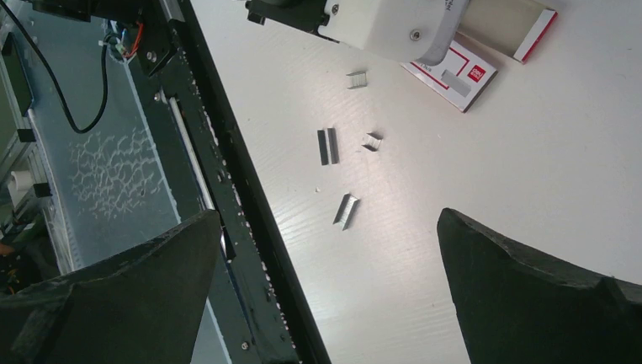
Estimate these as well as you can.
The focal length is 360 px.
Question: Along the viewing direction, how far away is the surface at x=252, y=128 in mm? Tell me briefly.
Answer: Looks like 415mm.

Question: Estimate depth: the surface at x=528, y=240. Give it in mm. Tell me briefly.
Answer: I'd estimate 267mm.

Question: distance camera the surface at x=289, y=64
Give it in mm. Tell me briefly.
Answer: It's roughly 375mm from the lens.

